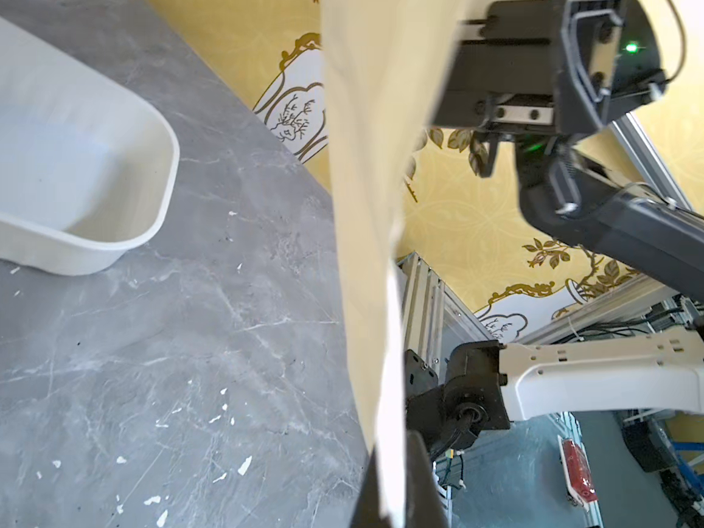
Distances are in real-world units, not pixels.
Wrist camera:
How far is point <413, 270> away from point <87, 95>? 52.0 cm
How far apart, point to point, are point <278, 125> and point <703, 16>? 62.5 cm
Do you think point <703, 16> or point <533, 125> is closer to the camera? point <533, 125>
Distance from camera to point <413, 270> minus distance to point <149, 8>: what is it? 17.5 cm
What depth does the camera see point <278, 125> at? 68.6 cm
Can you tell how far point <87, 95> is from the camera? 37.4 cm
Let me know the depth of point <181, 390>. 36.3 cm
